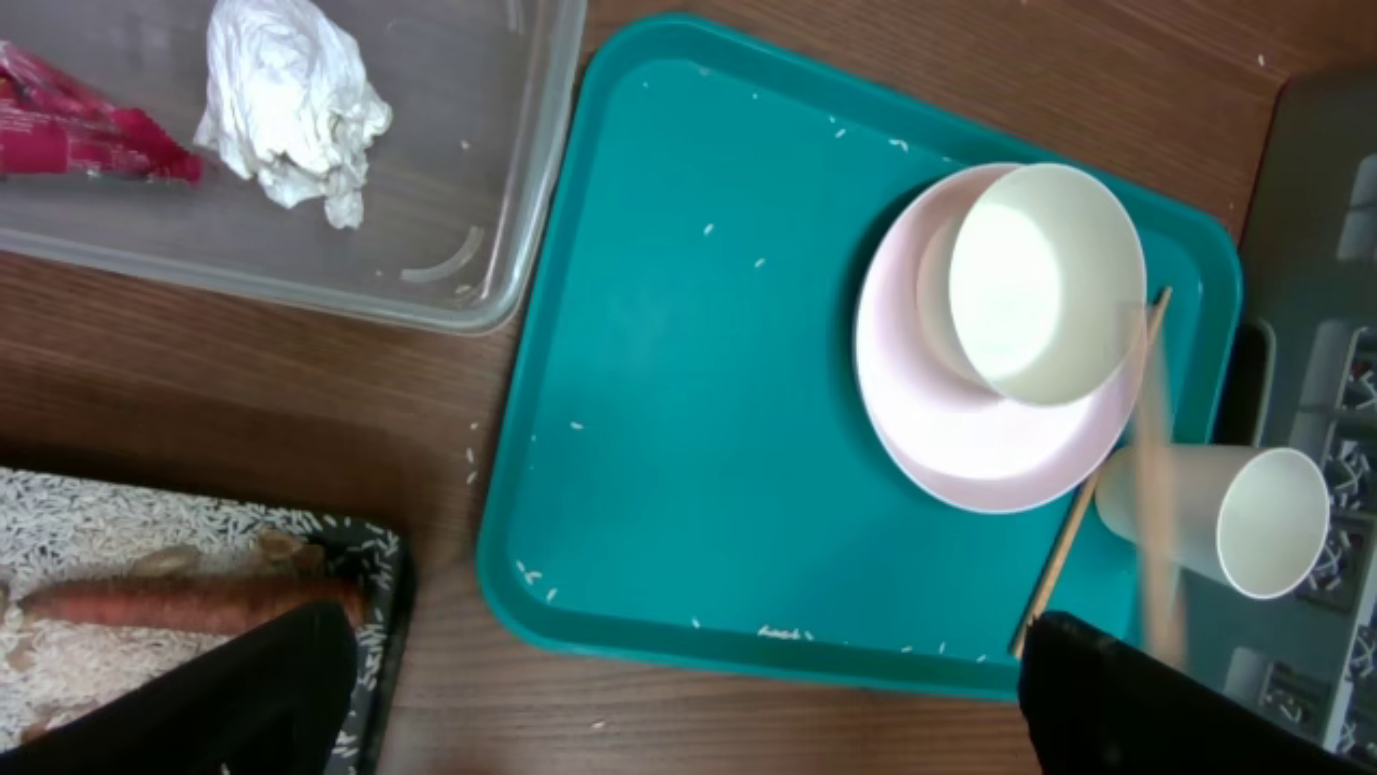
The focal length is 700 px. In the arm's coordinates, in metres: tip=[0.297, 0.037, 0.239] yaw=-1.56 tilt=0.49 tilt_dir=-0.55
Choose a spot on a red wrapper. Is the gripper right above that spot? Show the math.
Red wrapper: pixel (69, 132)
Going straight down, the gripper lands at: (546, 434)
Error right in the picture ≈ -0.170 m
Error up in the picture ≈ 0.115 m
Picture right, in the arm's axes = (cos(yaw), sin(yaw)) = (cos(-1.56), sin(-1.56)) = (0.011, -1.000)
Picture up, in the arm's axes = (-sin(yaw), cos(yaw)) = (1.000, 0.011)
Move = error right × picture right + error up × picture up = -0.170 × (0.011, -1.000) + 0.115 × (1.000, 0.011) = (0.113, 0.171) m
Target = tip + move = (0.297, 0.037) + (0.113, 0.171) = (0.410, 0.208) m
Distance to move = √(0.113² + 0.171²) = 0.205 m
Lined up (within 0.02 m)? 0.205 ≥ 0.02, so no
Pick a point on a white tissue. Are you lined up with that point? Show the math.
White tissue: pixel (293, 119)
Going straight down, the gripper lands at: (546, 434)
Error right in the picture ≈ -0.096 m
Error up in the picture ≈ 0.123 m
Picture right, in the arm's axes = (cos(yaw), sin(yaw)) = (cos(-1.56), sin(-1.56)) = (0.011, -1.000)
Picture up, in the arm's axes = (-sin(yaw), cos(yaw)) = (1.000, 0.011)
Move = error right × picture right + error up × picture up = -0.096 × (0.011, -1.000) + 0.123 × (1.000, 0.011) = (0.122, 0.097) m
Target = tip + move = (0.297, 0.037) + (0.122, 0.097) = (0.419, 0.134) m
Distance to move = √(0.122² + 0.097²) = 0.156 m
Lined up (within 0.02 m)? 0.156 ≥ 0.02, so no
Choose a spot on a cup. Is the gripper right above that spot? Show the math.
Cup: pixel (1251, 498)
Going straight down, the gripper lands at: (546, 434)
Error right in the picture ≈ 0.362 m
Error up in the picture ≈ -0.034 m
Picture right, in the arm's axes = (cos(yaw), sin(yaw)) = (cos(-1.56), sin(-1.56)) = (0.011, -1.000)
Picture up, in the arm's axes = (-sin(yaw), cos(yaw)) = (1.000, 0.011)
Move = error right × picture right + error up × picture up = 0.362 × (0.011, -1.000) + (-0.034) × (1.000, 0.011) = (-0.030, -0.362) m
Target = tip + move = (0.297, 0.037) + (-0.030, -0.362) = (0.267, -0.325) m
Distance to move = √((-0.030)² + (-0.362)²) = 0.363 m
Lined up (within 0.02 m)? 0.363 ≥ 0.02, so no
